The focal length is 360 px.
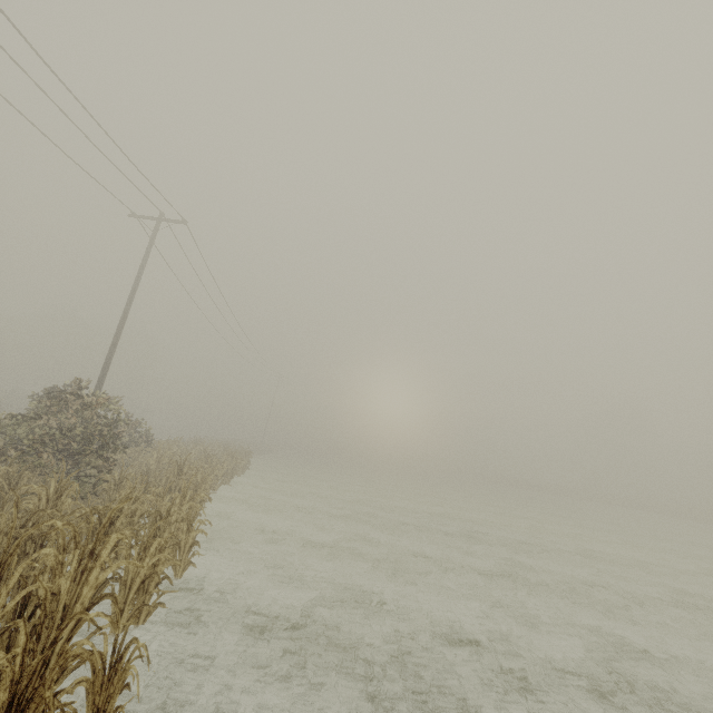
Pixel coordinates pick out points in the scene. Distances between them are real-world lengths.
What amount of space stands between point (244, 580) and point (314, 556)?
2744 mm

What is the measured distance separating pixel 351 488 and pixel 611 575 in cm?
1848

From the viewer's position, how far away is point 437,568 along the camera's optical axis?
1041 cm

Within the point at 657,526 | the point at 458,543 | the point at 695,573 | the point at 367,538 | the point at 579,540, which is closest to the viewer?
the point at 367,538

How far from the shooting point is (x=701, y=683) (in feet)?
20.2

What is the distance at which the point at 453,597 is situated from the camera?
839cm

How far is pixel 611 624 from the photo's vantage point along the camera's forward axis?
818 centimetres

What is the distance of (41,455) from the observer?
9.23m

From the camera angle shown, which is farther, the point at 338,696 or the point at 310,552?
the point at 310,552

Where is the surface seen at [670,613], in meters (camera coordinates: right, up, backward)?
(8.37, -6.85, -9.52)

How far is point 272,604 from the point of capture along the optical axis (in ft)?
22.1

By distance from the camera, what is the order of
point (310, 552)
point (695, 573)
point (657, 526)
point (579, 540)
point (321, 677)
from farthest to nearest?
1. point (657, 526)
2. point (579, 540)
3. point (695, 573)
4. point (310, 552)
5. point (321, 677)

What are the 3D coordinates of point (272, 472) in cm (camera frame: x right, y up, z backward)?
(-741, -1026, -3141)

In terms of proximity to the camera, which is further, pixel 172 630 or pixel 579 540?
pixel 579 540

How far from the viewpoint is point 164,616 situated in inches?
227

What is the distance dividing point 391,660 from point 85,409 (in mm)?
9886

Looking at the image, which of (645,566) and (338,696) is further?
(645,566)

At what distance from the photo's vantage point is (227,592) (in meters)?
6.96

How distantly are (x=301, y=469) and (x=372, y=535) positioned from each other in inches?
1094
